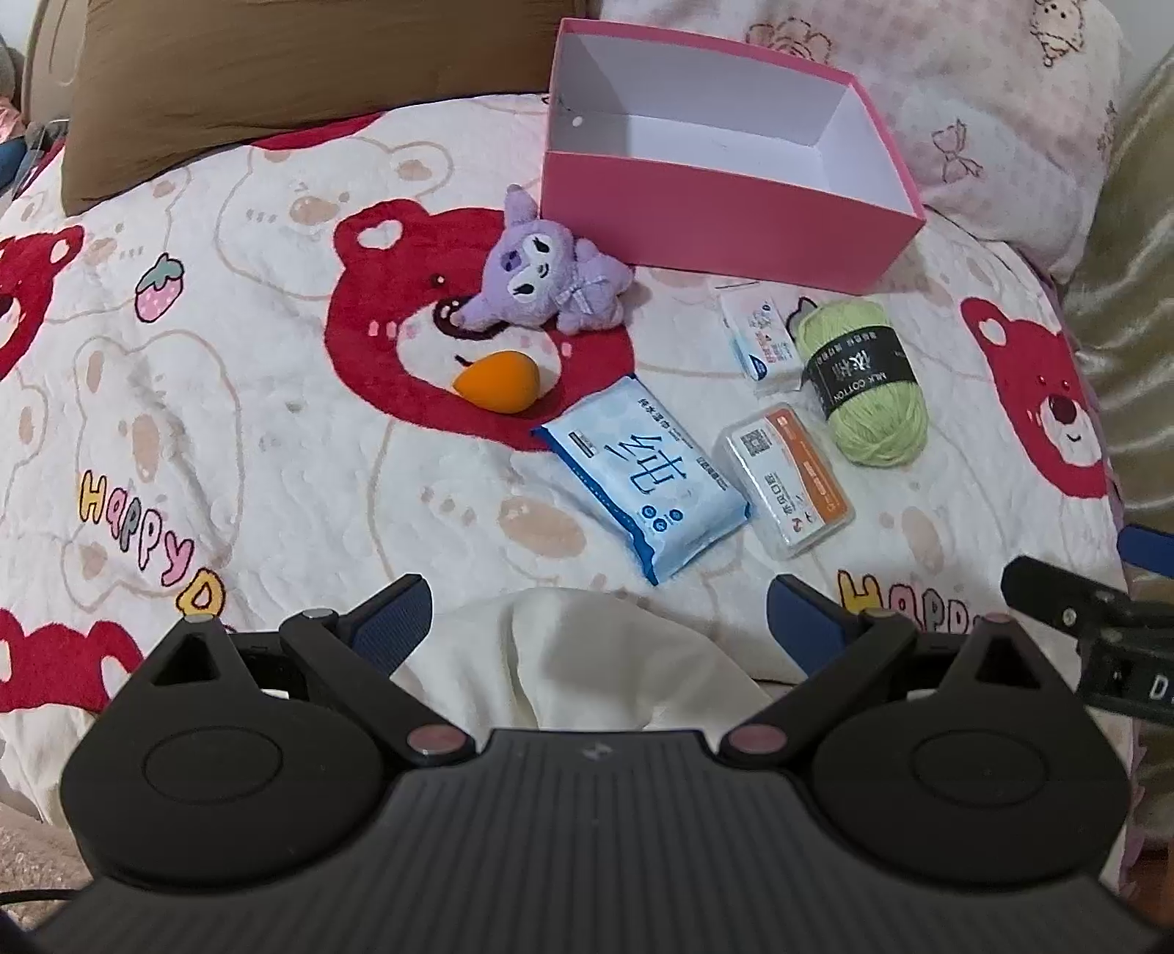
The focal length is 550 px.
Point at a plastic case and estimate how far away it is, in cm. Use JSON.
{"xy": [768, 452], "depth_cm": 33.6}
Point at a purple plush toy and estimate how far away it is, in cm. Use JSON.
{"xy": [540, 273], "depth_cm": 34.4}
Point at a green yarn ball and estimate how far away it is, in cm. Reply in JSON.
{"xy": [882, 425], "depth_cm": 32.7}
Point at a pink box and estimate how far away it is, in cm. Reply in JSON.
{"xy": [695, 153], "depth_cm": 45.3}
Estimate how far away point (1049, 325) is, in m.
0.466
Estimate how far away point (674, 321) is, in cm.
39.5
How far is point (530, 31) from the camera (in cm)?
39.0
